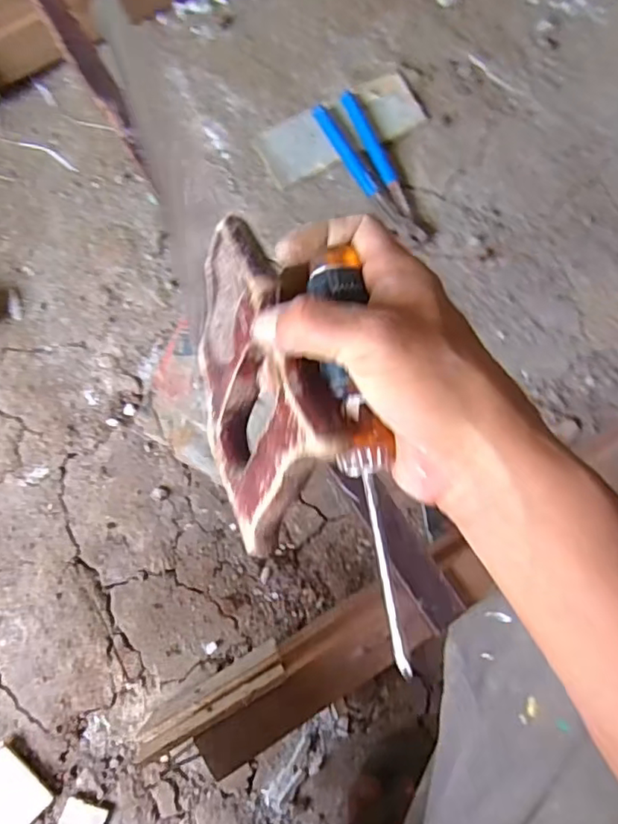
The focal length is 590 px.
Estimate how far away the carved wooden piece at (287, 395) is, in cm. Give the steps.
Edge pixels: (230, 215), (263, 558)
Physical span across the view ~ 17.9 cm
Apparent span = sqrt((263 - 230)**2 + (558 - 215)**2) = 345 px
Distance from the camera = focal length * physical span / apparent span = 590 * 17.9 / 345 = 30.6 cm
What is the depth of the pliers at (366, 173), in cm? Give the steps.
Edge pixels: (340, 97), (430, 236)
Physical span across the view ~ 21.4 cm
Apparent span = sqrt((430 - 340)**2 + (236 - 97)**2) = 166 px
Distance from the camera = focal length * physical span / apparent span = 590 * 21.4 / 166 = 76.1 cm
